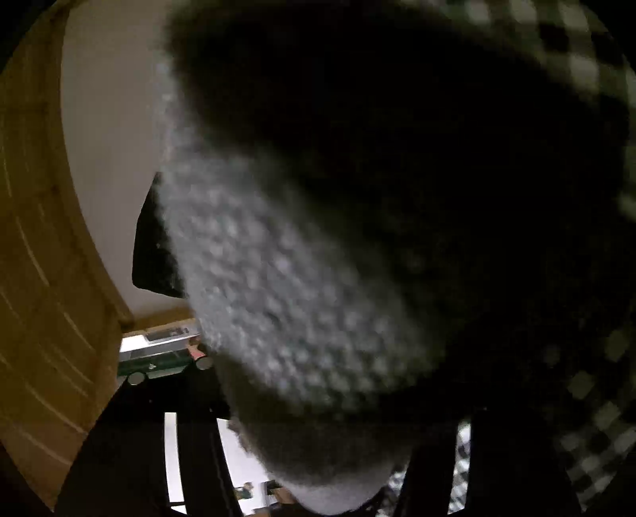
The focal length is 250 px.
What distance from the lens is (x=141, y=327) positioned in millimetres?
1160

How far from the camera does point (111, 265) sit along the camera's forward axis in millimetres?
949

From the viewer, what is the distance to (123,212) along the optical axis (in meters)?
0.890

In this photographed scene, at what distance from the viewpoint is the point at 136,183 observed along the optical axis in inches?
34.34

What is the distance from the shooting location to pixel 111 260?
94.0 centimetres

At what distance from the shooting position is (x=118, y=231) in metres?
0.912

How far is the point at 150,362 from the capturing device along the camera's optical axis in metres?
1.557

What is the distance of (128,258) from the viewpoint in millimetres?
987

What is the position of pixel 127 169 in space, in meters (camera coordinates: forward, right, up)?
(0.822, -0.873, 0.409)

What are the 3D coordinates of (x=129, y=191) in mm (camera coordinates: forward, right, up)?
(869, -883, 314)

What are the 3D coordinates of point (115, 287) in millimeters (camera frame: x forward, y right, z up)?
(1001, -1113, -161)

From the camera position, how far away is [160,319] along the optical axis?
1199 mm

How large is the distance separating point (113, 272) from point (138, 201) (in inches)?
16.66
